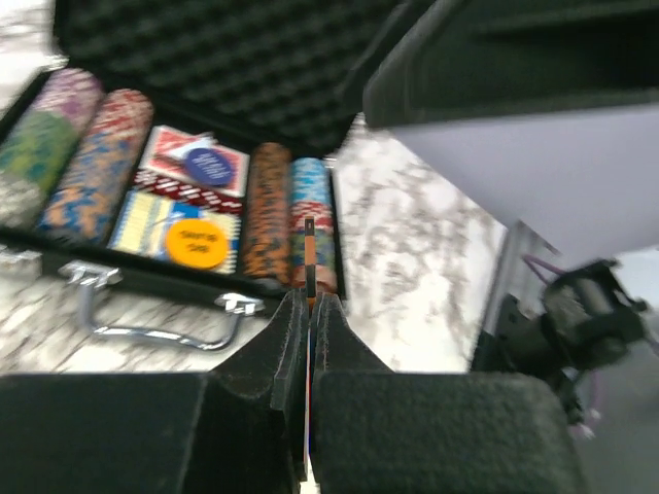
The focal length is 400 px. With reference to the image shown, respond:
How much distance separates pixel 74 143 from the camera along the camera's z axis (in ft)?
1.052

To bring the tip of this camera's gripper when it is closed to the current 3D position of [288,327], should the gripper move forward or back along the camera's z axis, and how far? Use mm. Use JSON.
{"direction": "back", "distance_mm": 44}

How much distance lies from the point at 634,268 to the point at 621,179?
298 mm

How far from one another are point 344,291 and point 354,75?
21.3 centimetres

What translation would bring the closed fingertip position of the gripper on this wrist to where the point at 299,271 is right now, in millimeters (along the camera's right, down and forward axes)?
(-23, -2, 202)

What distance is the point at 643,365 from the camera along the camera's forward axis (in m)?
0.602

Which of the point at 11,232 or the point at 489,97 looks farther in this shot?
the point at 11,232

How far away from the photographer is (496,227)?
661mm

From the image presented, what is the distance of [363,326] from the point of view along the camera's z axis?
0.398 m

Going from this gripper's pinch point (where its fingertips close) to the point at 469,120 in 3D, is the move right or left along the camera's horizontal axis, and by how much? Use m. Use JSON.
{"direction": "right", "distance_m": 0.045}

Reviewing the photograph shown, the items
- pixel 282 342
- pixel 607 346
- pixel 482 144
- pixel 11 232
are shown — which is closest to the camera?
pixel 282 342

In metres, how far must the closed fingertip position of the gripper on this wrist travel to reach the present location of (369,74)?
0.105

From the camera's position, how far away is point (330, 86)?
43.2 cm

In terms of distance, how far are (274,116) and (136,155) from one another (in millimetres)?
155

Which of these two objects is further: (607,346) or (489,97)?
(607,346)

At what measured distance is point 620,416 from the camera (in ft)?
1.633

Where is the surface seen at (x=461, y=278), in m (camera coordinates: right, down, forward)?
(0.169, 0.034, 0.528)

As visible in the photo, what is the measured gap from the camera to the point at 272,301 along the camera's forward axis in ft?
1.057

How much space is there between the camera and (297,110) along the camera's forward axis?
443 mm

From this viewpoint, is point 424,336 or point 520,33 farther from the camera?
point 424,336

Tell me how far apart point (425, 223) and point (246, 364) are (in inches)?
20.13

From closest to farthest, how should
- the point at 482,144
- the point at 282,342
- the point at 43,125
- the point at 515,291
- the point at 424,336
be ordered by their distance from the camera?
the point at 282,342, the point at 43,125, the point at 424,336, the point at 515,291, the point at 482,144

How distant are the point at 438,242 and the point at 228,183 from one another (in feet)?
0.991

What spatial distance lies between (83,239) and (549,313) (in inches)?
16.60

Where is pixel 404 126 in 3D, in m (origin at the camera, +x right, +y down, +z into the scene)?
(0.020, -0.035, 0.113)

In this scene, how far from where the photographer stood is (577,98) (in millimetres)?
112

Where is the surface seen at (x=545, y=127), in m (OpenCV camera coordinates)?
(0.316, -0.186, 0.596)
